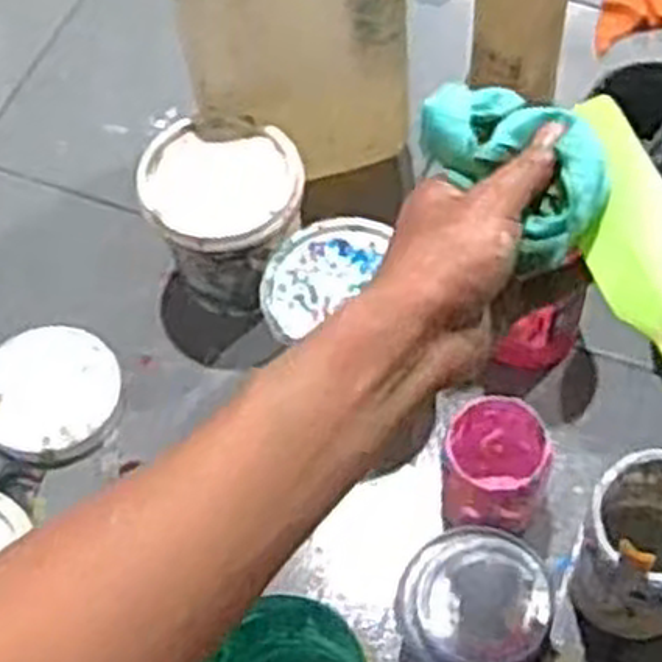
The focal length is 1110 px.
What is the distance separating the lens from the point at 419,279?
0.470m

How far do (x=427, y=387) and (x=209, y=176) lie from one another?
497mm

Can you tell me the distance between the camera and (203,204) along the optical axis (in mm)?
919

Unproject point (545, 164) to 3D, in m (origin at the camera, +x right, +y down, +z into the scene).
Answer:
(0.098, -0.075, 0.509)

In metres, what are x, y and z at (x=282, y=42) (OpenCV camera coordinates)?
(-0.034, -0.221, 0.914)

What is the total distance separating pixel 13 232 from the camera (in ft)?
3.463

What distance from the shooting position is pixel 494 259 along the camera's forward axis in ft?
1.572

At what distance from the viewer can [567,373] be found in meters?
0.950

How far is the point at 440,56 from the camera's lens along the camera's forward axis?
3.878ft

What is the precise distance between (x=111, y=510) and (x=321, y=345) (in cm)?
10.7

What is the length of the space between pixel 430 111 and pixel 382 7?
43.2 centimetres

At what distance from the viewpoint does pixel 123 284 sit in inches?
39.88

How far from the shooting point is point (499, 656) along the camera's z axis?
0.747 meters

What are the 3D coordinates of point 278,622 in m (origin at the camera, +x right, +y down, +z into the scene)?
(-0.037, 0.206, 0.781)

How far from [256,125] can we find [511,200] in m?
0.489

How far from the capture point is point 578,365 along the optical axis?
0.950m
